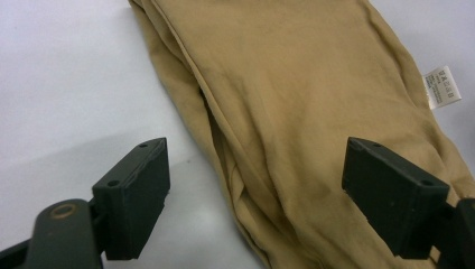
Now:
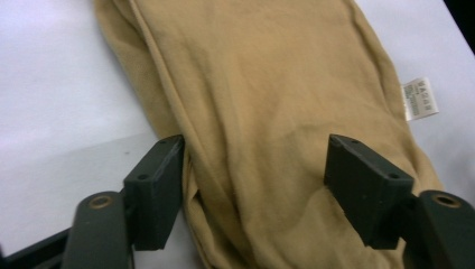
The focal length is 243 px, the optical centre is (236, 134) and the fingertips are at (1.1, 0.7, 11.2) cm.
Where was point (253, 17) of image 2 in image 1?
[277, 34]
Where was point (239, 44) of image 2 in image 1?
[267, 60]
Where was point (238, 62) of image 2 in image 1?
[267, 77]
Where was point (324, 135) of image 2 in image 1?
[350, 132]
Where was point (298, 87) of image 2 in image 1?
[322, 91]
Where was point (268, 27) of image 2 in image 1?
[290, 41]
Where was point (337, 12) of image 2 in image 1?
[353, 15]
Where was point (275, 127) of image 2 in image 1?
[304, 130]
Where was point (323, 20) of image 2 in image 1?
[340, 25]
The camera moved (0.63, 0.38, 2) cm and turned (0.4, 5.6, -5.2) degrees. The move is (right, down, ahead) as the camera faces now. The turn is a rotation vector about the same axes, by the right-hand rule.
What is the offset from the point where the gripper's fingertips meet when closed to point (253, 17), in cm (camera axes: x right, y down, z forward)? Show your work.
Match in image 1: (277, 34)
Lens distortion: small
Without the rotation = (277, 34) rotated by (-0.4, -5.6, 5.2) degrees = (261, 40)
Disparity in y = 40 - 17 = 23 px
Pixels from centre = 40 - 134 = -94 px
Depth = (focal length * move down - pixels from centre * move ahead) / disparity = (243 * 0.38 - (-94) * 2) / 23 = (92.34 - (-188)) / 23 = 280.34 / 23 = 12.2 cm
Right of the camera = (x - centre x) * depth / focal length = (253 - 236) * 12.2 / 243 = 0.9 cm
Down from the camera = (y - centre y) * depth / focal length = (17 - 134) * 12.2 / 243 = -5.9 cm
From the fingertips = (right, down, depth) - fingertips = (0.9, -5.9, 12.2) - (1.1, 0.7, 11.2) = (-0.2, -6.6, 1.0) cm
If I closed now, would that point be between the fingertips? no
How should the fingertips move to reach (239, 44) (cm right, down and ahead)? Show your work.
Match in image 1: (267, 60)
Lens distortion: small
Without the rotation = (267, 60) rotated by (-0.4, -5.6, 5.2) degrees = (249, 65)
Disparity in y = 65 - 44 = 21 px
Pixels from centre = 65 - 134 = -69 px
Depth = (focal length * move down - pixels from centre * move ahead) / disparity = (243 * 0.38 - (-69) * 2) / 21 = (92.34 - (-138)) / 21 = 230.34 / 21 = 11.0 cm
Right of the camera = (x - centre x) * depth / focal length = (239 - 236) * 11.0 / 243 = 0.1 cm
Down from the camera = (y - centre y) * depth / focal length = (44 - 134) * 11.0 / 243 = -4.1 cm
From the fingertips = (right, down, depth) - fingertips = (0.1, -4.1, 11.0) - (1.1, 0.7, 11.2) = (-1.0, -4.8, -0.2) cm
If I closed now, would that point be between the fingertips? no
